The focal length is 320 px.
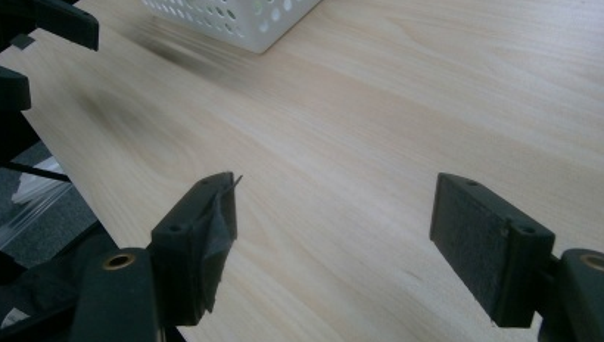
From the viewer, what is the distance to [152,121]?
0.266 meters

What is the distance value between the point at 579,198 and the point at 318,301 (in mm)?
134

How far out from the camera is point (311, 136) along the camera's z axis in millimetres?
213

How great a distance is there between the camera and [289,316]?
0.157m

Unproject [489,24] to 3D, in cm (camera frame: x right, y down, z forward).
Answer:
(13.3, -10.4, 22.5)

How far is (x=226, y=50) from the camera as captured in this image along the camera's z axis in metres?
0.291

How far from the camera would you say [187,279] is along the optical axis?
6.7 centimetres

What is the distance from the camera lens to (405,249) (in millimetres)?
158

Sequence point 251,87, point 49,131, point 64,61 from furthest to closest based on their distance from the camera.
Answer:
point 64,61 → point 49,131 → point 251,87

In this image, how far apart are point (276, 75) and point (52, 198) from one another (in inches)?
47.74

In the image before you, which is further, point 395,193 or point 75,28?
point 75,28

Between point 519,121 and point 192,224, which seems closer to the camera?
point 192,224

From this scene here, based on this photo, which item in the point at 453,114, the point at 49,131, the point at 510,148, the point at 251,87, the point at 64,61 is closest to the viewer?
the point at 510,148

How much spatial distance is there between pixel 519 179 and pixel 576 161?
2.9 centimetres

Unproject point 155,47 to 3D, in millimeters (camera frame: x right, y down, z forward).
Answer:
(-150, -126, 328)

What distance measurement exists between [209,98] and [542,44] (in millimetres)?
239

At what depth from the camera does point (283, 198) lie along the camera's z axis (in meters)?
0.193

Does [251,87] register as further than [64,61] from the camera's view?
No

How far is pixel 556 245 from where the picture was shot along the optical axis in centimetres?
14.2

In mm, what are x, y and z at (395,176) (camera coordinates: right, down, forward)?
(53, 3, 182)

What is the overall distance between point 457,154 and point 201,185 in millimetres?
147

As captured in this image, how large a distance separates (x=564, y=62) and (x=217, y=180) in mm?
221

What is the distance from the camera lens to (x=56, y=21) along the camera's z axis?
22.0cm
